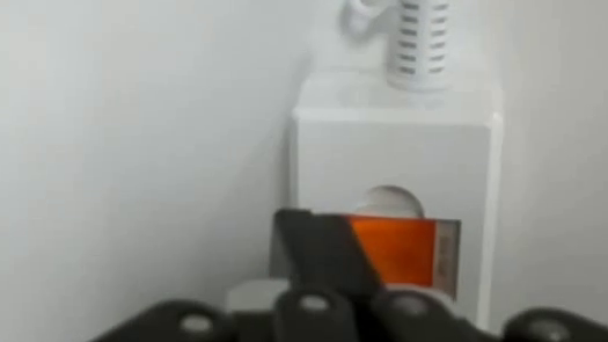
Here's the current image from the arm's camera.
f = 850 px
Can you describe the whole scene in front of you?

A white, box-like fixture stands against a pale, plain background, with a white cylindrical piece on top. An orange rectangular area shows in the lower part of its front, below a rounded notch. My dark jointed fingers cover the bottom of the view and partly block the fixture.

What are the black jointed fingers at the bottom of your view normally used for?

Gripping and holding objects

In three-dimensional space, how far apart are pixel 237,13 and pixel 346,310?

12 cm

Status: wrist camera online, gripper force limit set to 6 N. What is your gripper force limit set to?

6 N

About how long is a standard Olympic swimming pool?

A standard Olympic swimming pool is 50 metres long.

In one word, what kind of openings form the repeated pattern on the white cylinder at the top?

Slots

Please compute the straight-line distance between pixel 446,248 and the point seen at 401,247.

1 cm

